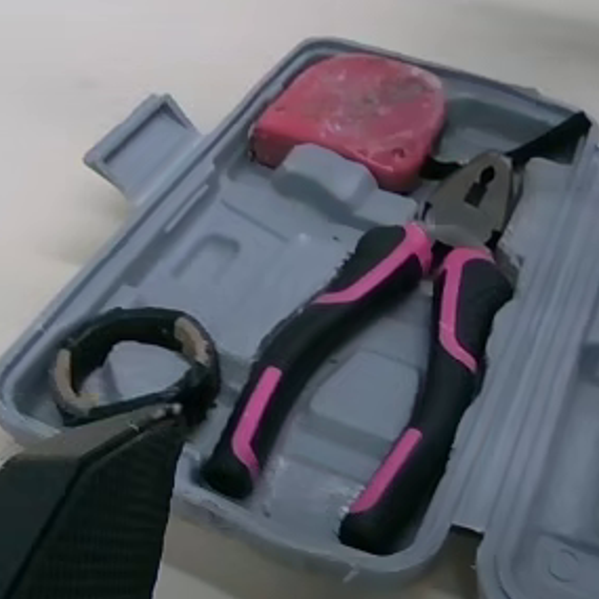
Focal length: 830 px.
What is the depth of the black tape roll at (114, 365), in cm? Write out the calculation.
Real size ≈ 4.2 cm
Opposite edges: (53, 365), (217, 365)
Size in the image = 217 - 53 = 164 px
Depth = focal length × real size / size in the image = 830 × 4.2 / 164 = 21.3 cm
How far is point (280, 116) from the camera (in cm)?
28.6
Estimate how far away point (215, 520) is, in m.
0.191
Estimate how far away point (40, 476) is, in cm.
7.1
